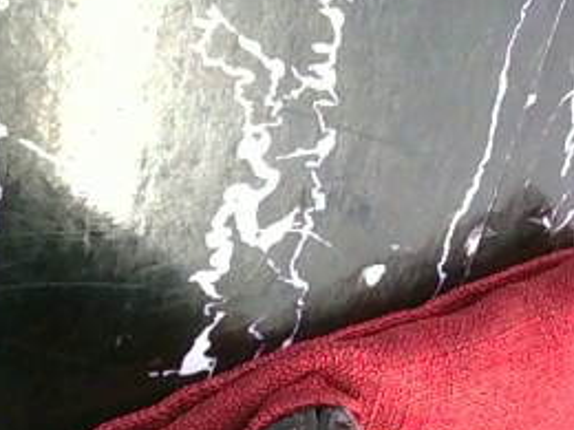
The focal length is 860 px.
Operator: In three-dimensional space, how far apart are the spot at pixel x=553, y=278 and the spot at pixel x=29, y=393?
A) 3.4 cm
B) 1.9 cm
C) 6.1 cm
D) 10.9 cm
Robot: D) 10.9 cm
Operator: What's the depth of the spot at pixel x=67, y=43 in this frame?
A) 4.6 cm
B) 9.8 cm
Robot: B) 9.8 cm
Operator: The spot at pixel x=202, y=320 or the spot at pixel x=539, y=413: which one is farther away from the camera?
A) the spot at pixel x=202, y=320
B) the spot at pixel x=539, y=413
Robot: B) the spot at pixel x=539, y=413
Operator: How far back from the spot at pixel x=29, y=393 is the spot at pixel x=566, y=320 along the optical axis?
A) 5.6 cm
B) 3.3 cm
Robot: A) 5.6 cm
